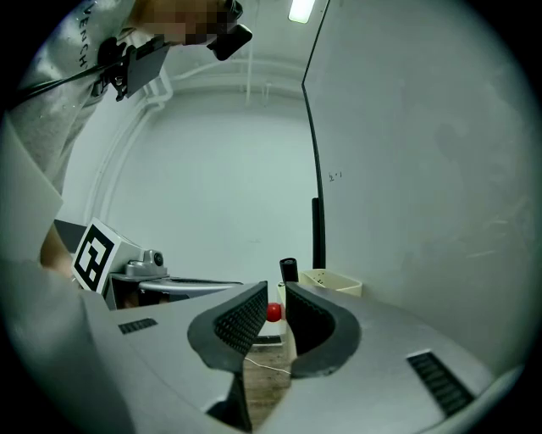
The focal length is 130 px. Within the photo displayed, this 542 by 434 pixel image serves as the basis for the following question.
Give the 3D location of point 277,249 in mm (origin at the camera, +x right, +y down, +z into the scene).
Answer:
(56, 334, 1238)

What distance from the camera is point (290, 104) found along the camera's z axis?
5.473ft

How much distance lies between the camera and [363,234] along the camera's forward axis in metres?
0.161

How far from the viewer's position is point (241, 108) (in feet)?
4.973

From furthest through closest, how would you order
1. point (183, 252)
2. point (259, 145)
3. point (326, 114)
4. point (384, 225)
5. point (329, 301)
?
1. point (259, 145)
2. point (183, 252)
3. point (326, 114)
4. point (384, 225)
5. point (329, 301)

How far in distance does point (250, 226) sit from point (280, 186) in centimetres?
53.6

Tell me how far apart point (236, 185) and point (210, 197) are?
297 millimetres

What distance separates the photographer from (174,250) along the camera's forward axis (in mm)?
1082

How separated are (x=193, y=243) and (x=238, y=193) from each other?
673mm

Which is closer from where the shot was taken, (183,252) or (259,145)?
(183,252)

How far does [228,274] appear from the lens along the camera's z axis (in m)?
1.127

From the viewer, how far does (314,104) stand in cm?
32.4

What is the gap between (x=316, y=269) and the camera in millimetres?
251

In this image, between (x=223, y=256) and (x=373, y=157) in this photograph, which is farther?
(x=223, y=256)

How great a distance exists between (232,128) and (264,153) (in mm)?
571

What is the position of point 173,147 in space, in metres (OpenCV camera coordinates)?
(-1.242, -0.857, 1.266)

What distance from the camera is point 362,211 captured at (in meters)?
0.166

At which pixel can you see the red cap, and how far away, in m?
(273,311), 0.165 m
